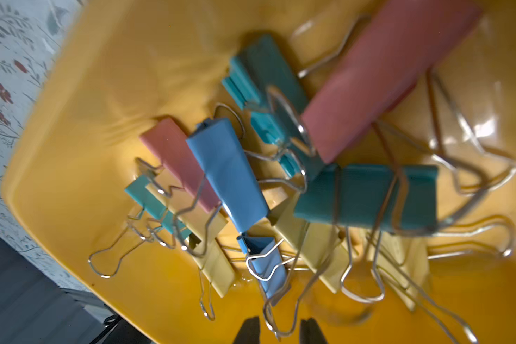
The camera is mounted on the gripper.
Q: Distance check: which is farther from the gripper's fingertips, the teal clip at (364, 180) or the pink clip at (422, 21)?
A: the pink clip
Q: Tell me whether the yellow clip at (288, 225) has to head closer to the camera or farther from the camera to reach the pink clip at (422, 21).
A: closer
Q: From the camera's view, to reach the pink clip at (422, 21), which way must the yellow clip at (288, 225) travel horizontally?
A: right
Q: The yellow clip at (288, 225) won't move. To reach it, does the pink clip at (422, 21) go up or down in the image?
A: down
